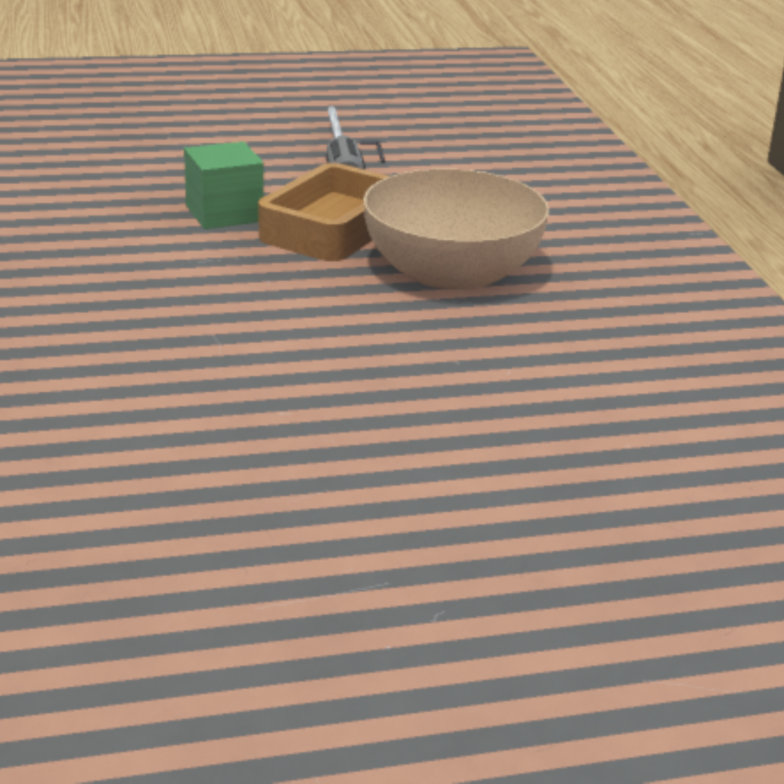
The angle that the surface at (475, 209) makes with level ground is 60 deg.
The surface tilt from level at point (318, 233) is 90 deg.
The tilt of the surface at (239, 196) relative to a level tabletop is 90 deg.
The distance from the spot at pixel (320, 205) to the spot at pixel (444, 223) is 0.09 metres.
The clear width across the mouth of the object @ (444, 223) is 0.11 metres.
